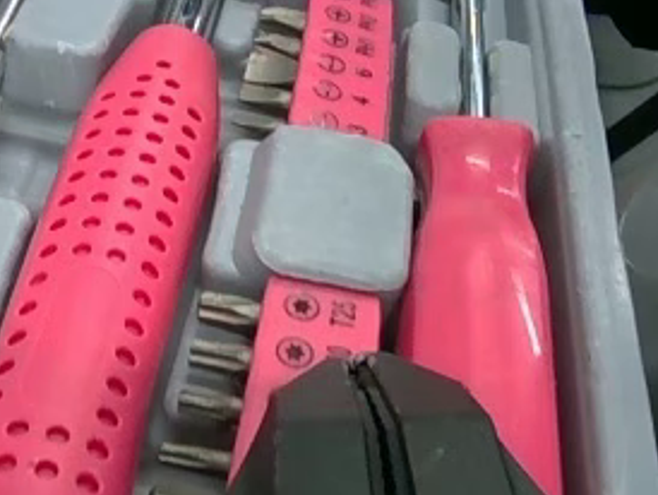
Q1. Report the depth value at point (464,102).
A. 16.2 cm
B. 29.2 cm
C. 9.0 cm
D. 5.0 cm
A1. A

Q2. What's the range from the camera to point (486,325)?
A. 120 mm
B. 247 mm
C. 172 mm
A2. A

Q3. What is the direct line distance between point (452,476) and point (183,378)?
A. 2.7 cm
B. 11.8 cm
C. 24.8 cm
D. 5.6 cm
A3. D

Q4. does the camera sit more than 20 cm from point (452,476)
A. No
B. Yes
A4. A

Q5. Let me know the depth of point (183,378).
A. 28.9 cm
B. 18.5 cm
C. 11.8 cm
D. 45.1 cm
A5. C

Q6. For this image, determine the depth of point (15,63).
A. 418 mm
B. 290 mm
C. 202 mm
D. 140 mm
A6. D

